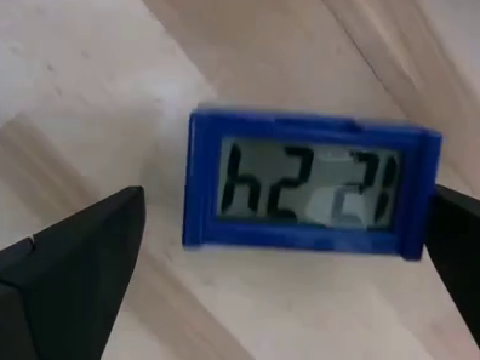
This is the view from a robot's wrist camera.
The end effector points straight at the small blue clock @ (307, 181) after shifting 3 mm right and 12 mm up.
